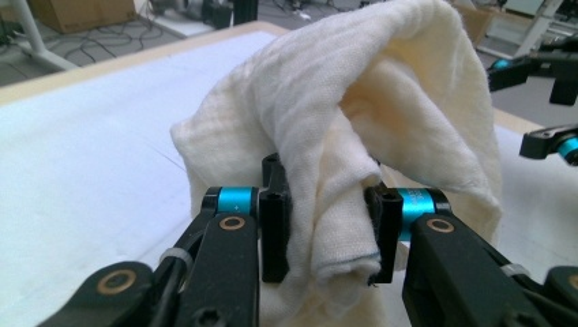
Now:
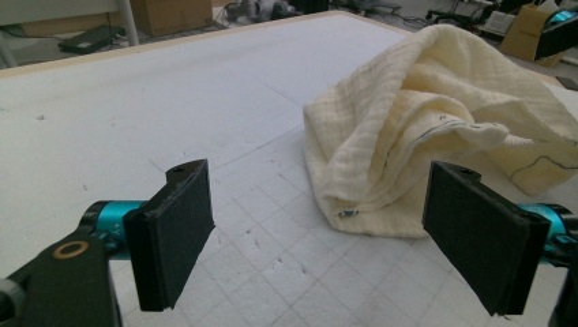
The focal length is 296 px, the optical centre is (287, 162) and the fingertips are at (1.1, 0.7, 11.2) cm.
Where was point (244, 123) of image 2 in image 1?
[121, 219]
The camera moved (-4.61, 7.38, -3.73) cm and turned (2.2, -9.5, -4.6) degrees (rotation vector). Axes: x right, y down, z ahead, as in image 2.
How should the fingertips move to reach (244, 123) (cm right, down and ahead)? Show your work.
In image 1: (121, 219)
Lens distortion: small
Corrected for the turn = (121, 219) rotated by (-2.2, 9.5, 4.6) degrees = (176, 215)
Disparity in y = 215 - 123 = 92 px
Pixels from centre = 215 - 162 = 53 px
Depth = (focal length * move down - pixels from centre * move ahead) / disparity = (296 * 7.38 - 53 * (-3.73)) / 92 = (2184.48 - (-197.69)) / 92 = 2382.17 / 92 = 25.9 cm
Right of the camera = (x - centre x) * depth / focal length = (244 - 287) * 25.9 / 296 = -3.8 cm
Down from the camera = (y - centre y) * depth / focal length = (123 - 162) * 25.9 / 296 = -3.4 cm
From the fingertips = (right, down, depth) - fingertips = (-3.8, -3.4, 25.9) - (1.1, 0.7, 11.2) = (-4.9, -4.1, 14.7) cm
If I closed now, would that point be between the fingertips? no
